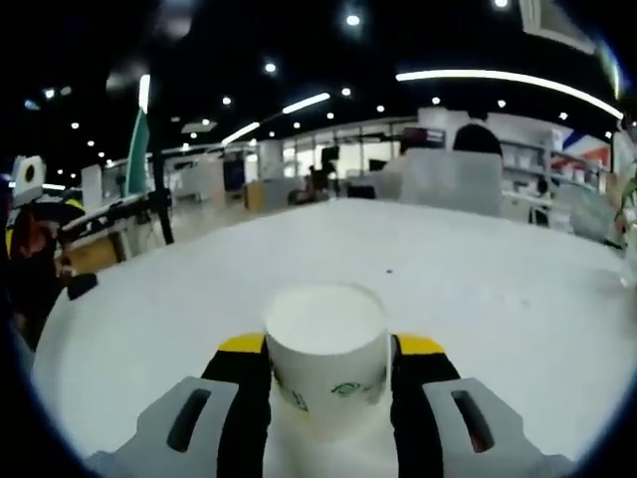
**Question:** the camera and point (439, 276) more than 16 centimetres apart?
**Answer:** Yes

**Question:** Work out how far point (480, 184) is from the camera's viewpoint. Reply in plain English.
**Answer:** About 65.9 centimetres.

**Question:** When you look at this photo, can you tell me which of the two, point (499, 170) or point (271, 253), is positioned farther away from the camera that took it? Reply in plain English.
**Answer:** Looks like point (499, 170).

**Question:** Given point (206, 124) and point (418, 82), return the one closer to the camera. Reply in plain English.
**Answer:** Point (418, 82) is in front.

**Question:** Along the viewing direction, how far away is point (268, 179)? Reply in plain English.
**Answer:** Roughly 532.0 centimetres.

